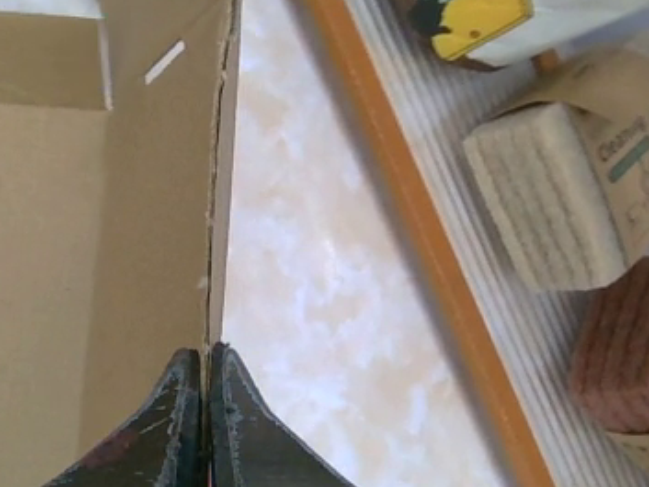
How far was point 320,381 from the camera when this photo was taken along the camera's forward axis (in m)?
0.341

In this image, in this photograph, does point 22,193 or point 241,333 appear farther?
point 241,333

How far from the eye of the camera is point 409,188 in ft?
1.201

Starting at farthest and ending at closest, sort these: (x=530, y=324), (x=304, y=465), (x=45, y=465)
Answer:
(x=530, y=324) > (x=45, y=465) > (x=304, y=465)

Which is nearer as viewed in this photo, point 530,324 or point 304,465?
point 304,465

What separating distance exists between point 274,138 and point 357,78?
49mm

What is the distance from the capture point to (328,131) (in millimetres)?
369

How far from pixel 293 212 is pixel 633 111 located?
0.619ft

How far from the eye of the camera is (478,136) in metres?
0.398

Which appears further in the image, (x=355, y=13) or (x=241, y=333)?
(x=355, y=13)

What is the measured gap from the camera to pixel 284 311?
0.333m

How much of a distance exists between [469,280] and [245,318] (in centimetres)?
15.1

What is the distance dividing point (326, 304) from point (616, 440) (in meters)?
0.221

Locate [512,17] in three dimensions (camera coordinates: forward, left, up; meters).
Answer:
(0.365, -0.089, 0.109)

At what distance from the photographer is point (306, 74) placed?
1.192 feet

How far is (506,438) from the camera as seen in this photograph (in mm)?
401

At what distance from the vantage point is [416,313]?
0.393 m

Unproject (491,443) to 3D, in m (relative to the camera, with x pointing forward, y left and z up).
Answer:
(0.422, -0.094, -0.115)

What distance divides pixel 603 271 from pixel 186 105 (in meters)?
0.278

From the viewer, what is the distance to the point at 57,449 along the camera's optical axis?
23.0 cm

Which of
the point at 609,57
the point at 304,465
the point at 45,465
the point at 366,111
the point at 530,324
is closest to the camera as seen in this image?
the point at 304,465

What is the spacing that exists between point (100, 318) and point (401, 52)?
0.817 ft

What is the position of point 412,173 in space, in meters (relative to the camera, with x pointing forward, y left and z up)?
(0.370, -0.043, 0.034)
